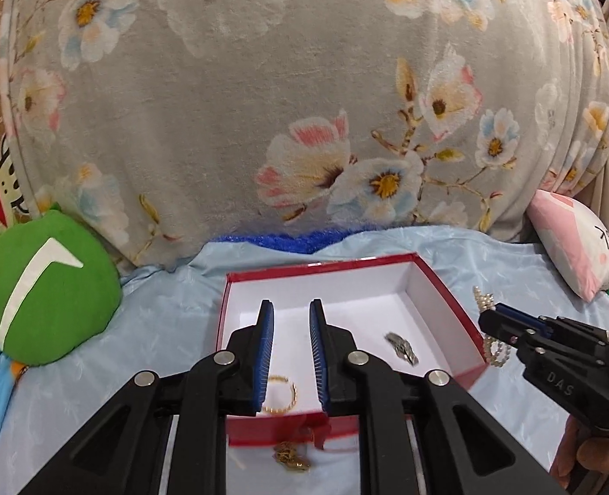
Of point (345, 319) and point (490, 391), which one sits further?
point (345, 319)

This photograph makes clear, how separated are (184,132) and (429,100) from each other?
44.3cm

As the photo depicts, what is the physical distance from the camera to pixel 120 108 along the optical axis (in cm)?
30.9

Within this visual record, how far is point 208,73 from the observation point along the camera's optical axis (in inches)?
12.49

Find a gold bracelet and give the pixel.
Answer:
[286,398]

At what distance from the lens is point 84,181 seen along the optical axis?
36.1 centimetres

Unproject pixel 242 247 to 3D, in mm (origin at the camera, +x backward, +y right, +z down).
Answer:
(-505, -120, 1)

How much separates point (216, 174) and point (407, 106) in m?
0.37

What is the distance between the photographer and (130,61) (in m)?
0.27

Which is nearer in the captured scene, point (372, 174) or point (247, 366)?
point (247, 366)

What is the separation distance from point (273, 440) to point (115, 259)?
1.610 feet

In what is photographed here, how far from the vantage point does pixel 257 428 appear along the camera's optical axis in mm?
222

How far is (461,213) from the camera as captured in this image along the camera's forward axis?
59.8cm

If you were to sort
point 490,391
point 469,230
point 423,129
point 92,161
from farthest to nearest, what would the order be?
point 469,230 > point 423,129 > point 92,161 > point 490,391

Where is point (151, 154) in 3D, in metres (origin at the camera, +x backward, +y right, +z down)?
(-0.378, -0.259, -0.157)

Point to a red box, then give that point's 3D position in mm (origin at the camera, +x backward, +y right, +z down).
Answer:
(441, 286), at (-368, 211, 61)

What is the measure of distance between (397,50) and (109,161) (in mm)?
535

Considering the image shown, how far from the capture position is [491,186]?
54.4 centimetres

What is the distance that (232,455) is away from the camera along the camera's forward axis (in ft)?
0.78

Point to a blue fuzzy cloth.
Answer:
(286, 241)

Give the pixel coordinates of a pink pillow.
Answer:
[570,243]

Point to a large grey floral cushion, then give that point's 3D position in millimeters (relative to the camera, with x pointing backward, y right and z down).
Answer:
(291, 88), at (-359, -18, -246)

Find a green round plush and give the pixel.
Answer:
[45, 290]
